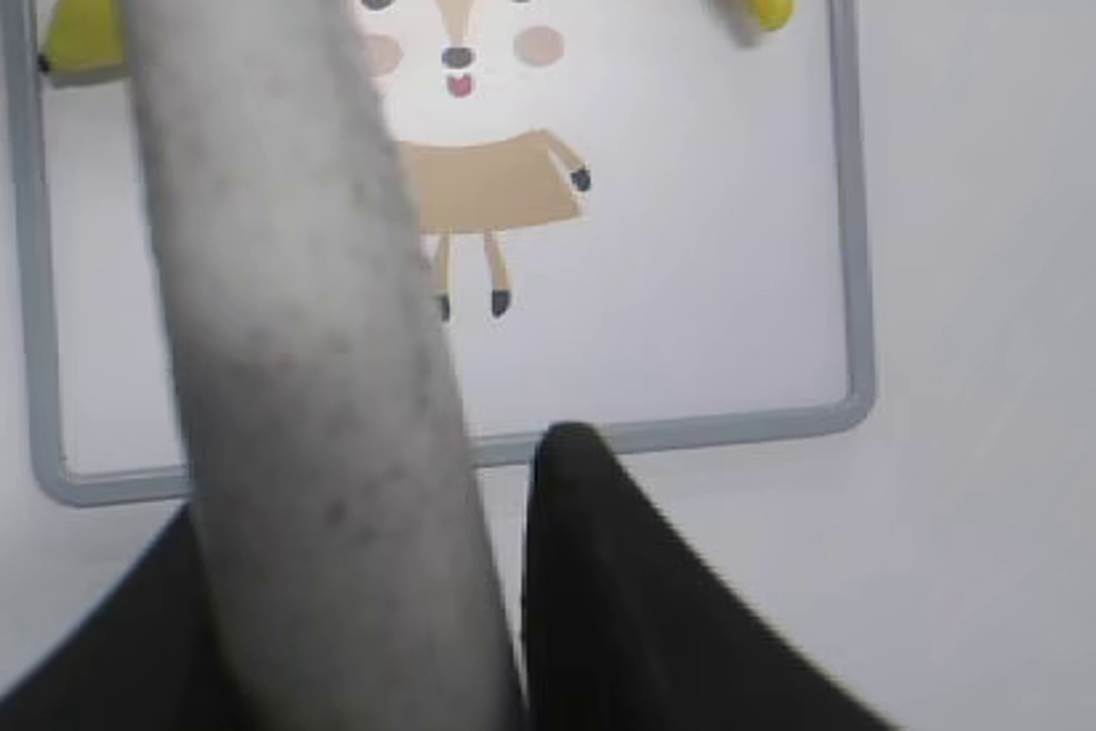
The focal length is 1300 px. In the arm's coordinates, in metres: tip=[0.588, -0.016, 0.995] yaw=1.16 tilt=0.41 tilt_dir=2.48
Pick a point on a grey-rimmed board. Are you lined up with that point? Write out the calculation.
Grey-rimmed board: pixel (575, 291)
Where the gripper would land: (413, 536)
Offset right in the image: about 0.070 m
Offset up in the image: about 0.011 m
Image right, in the arm's axes = (cos(yaw), sin(yaw)) = (cos(1.16), sin(1.16)) = (0.399, 0.917)
Image up, in the arm's axes = (-sin(yaw), cos(yaw)) = (-0.917, 0.399)
Move = offset right * image right + offset up * image up = 0.070 * (0.399, 0.917) + 0.011 * (-0.917, 0.399) = (0.018, 0.069) m
Target = tip + move = (0.588, -0.016) + (0.018, 0.069) = (0.606, 0.053) m
Length of the move = sqrt(0.018^2 + 0.069^2) = 0.071 m
Lined up (within 0.02 m)? 0.071 >= 0.02, so no
